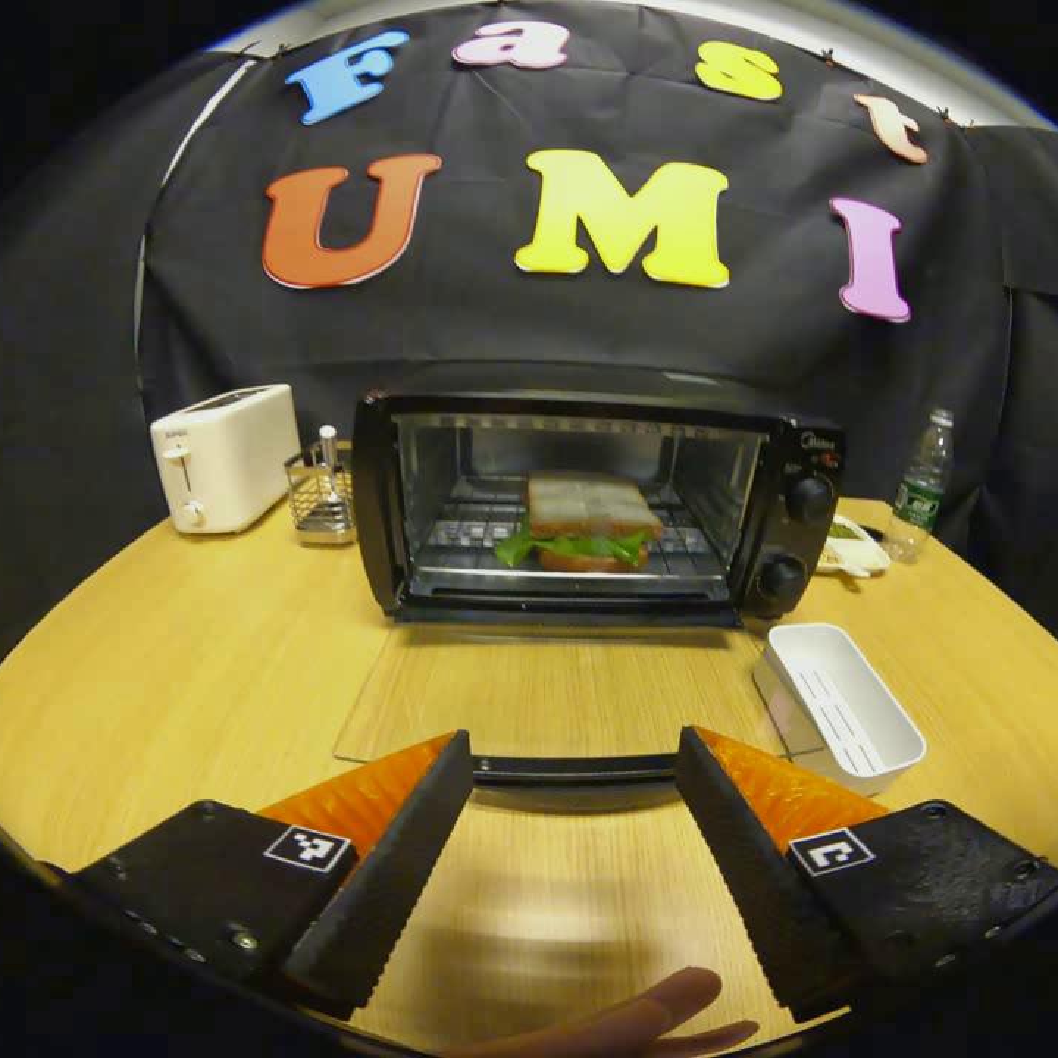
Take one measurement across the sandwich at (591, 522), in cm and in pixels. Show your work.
Physical span ~ 10.1 cm
Endpoints: (521, 518), (663, 528)
Span in pixels = sqrt((663 - 521)**2 + (528 - 518)**2) = 142 px
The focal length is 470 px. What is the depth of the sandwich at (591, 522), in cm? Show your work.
Distance from the camera = focal length * physical span / span in pixels = 470 * 10.1 / 142 = 33.4 cm
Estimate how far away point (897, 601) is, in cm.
40.0
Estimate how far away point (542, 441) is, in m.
0.484
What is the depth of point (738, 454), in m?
0.325
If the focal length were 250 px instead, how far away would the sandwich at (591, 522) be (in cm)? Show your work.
Distance from the camera = focal length * physical span / span in pixels = 250 * 10.1 / 142 = 17.8 cm
